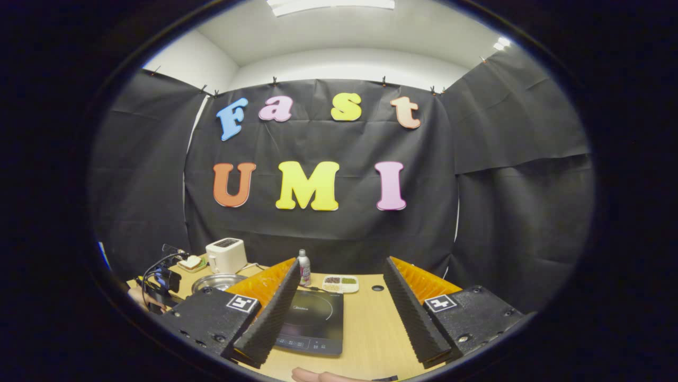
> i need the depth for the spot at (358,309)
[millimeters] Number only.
479
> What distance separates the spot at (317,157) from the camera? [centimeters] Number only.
99
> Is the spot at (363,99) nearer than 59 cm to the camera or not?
no
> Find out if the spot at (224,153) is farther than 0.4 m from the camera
yes
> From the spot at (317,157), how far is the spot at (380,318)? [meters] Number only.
0.96
